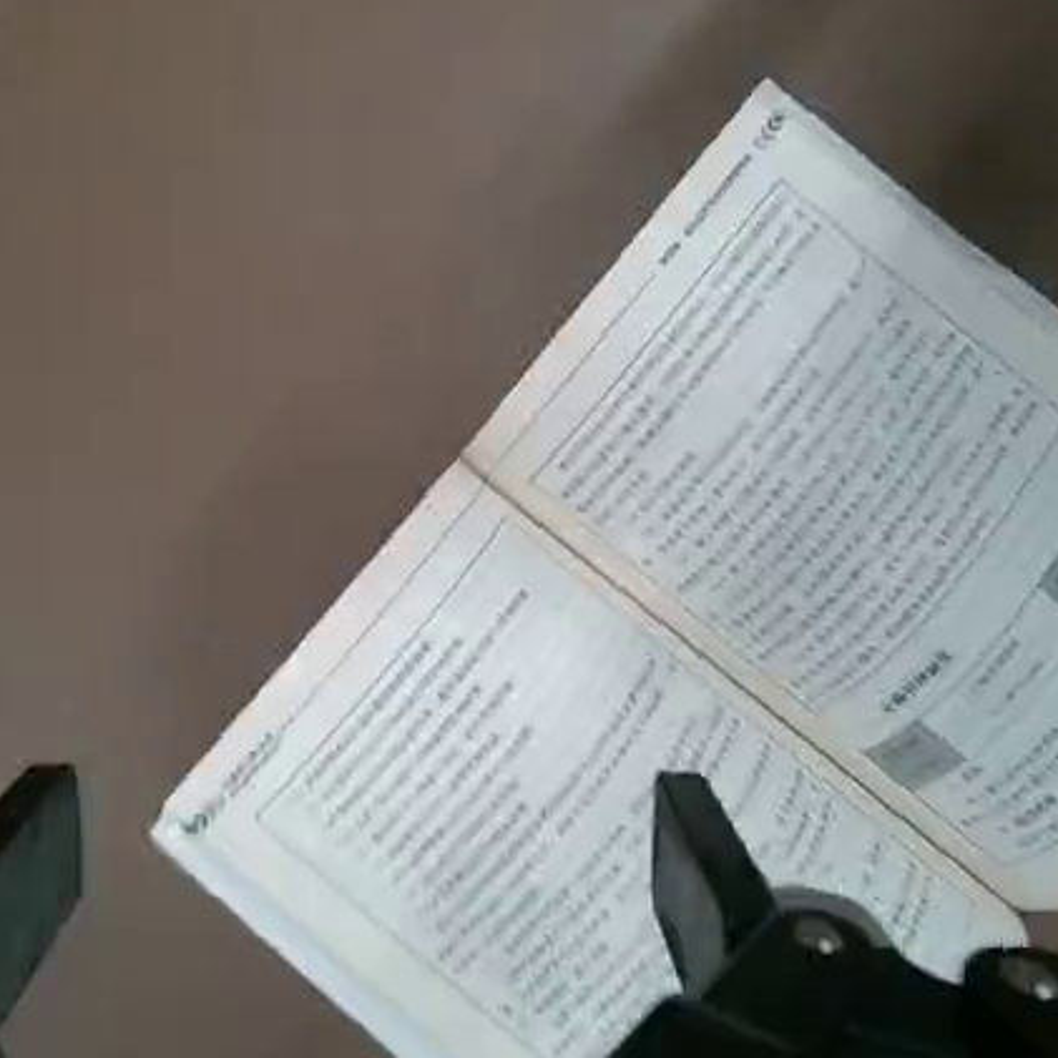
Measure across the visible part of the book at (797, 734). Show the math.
Real size ~ 23.7 cm
Edge pixels: (464, 458), (1019, 918)
Size in the image = sqrt((1019 - 464)**2 + (918 - 458)**2) = 721 px
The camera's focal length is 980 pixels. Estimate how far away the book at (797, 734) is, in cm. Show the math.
Depth = focal length * real size / size in the image = 980 * 23.7 / 721 = 32.2 cm
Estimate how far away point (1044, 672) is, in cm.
31.2
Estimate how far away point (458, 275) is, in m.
0.34
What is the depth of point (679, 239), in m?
0.32
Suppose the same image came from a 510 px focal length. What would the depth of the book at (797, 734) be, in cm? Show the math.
Depth = focal length * real size / size in the image = 510 * 23.7 / 721 = 16.8 cm
